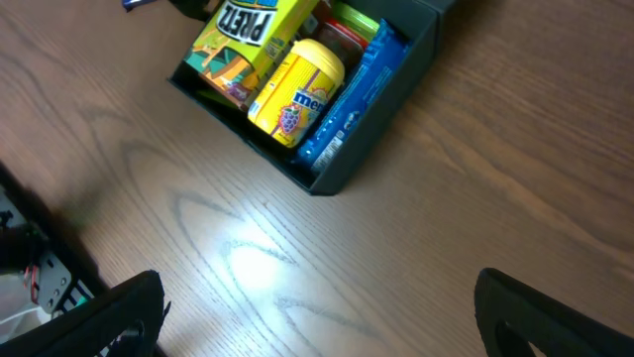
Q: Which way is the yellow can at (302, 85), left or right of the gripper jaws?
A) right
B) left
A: B
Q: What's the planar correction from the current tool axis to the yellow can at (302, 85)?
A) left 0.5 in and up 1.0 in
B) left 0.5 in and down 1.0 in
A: A
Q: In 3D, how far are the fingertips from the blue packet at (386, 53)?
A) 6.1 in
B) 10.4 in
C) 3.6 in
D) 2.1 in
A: B
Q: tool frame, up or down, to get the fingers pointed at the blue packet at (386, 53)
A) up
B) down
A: A
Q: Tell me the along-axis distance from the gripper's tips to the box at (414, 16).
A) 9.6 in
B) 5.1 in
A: A
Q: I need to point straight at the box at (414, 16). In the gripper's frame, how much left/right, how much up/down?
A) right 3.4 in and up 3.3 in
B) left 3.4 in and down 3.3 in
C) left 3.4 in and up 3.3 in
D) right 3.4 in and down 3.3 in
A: A
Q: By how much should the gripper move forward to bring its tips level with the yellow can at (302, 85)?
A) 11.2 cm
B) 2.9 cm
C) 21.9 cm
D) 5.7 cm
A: C
